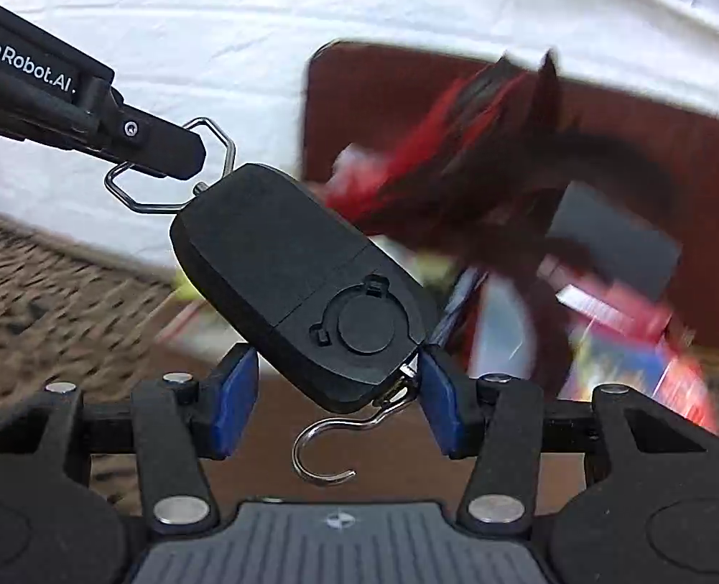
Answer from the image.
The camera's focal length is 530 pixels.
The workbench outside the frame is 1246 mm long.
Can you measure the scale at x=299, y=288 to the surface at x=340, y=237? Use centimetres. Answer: 1.9
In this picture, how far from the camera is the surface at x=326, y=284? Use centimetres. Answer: 14.3
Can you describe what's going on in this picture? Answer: A black handheld device with metal fittings at both ends is held up close to the camera, between blue-padded gripper fingers and another black robotic arm or tool at the upper left. Behind it is a blurry clutter of items, including something dark and red and some colourful packaging, in front of a dark reddish-brown panel. A white wall runs along the back, and a brown woven-looking surface is visible at the left.
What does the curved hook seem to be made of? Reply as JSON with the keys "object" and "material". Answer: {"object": "hook", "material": "metal"}
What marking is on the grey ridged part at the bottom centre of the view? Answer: It has a small round emblem divided into light and dark quarters.
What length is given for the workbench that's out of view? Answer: 1246 mm
